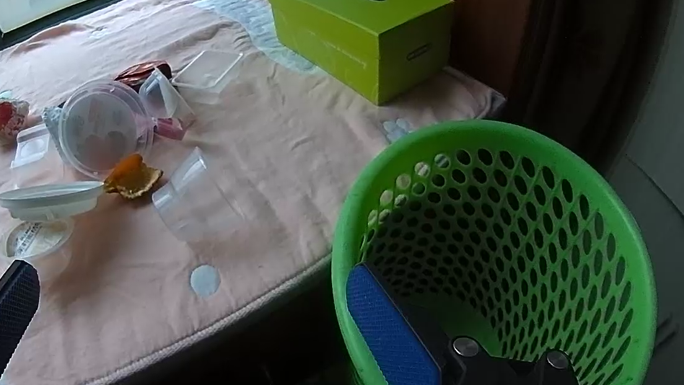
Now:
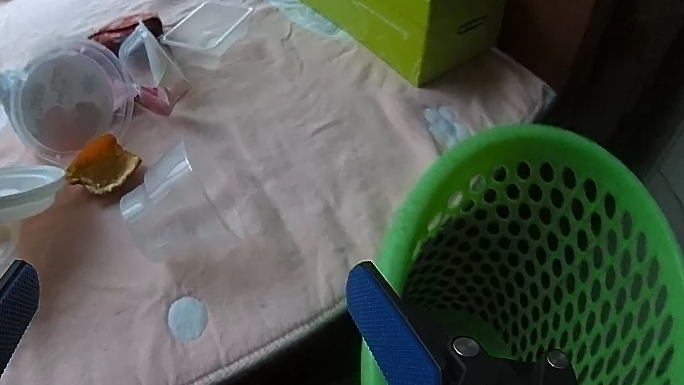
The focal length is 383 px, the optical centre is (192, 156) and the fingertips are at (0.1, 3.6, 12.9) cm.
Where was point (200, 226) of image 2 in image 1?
[210, 217]
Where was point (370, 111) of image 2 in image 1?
[338, 128]
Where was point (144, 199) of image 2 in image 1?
[172, 191]
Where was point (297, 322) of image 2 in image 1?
[287, 276]
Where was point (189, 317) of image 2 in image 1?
[207, 279]
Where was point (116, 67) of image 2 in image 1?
[138, 104]
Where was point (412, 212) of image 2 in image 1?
[363, 185]
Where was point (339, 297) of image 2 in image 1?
[318, 257]
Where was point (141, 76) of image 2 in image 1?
[157, 111]
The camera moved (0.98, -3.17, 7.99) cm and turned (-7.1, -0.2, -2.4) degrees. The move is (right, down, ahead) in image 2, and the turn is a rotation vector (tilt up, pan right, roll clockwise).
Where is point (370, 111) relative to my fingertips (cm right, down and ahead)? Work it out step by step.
Match in image 1: (338, 128)
Lens distortion: too large to triangulate
Estimated depth ≈ 27.1 cm
Right of the camera ≈ 13.7 cm
Down from the camera ≈ -3.5 cm
Offset = (right, down, depth) − fingertips = (13.7, -3.5, 27.1) − (0.1, 3.6, 12.9) = (13.6, -7.1, 14.2) cm
Would the fingertips close on that exact spot? no
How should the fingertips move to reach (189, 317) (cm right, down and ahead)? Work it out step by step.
Match in image 1: (207, 279)
Lens distortion: small
Corrected for the turn = (207, 279) rotated by (7.1, 0.2, 2.4) degrees = (204, 229)
Shift in y = 229 − 317 = -88 px
Pixels from centre = 229 − 156 = 73 px
Depth = (focal length × move down − pixels from centre × move ahead) / shift = (383 × (-3.17) − 73 × 7.99) / (-88) = (-1214.11 − 583.27) / (-88) = -1797.38 / (-88) = 20.4 cm
Right of the camera ≈ -0.2 cm
Down from the camera ≈ 9.1 cm
Offset = (right, down, depth) − fingertips = (-0.2, 9.1, 20.4) − (0.1, 3.6, 12.9) = (-0.3, 5.5, 7.5) cm
Would the fingertips close on that exact spot? no
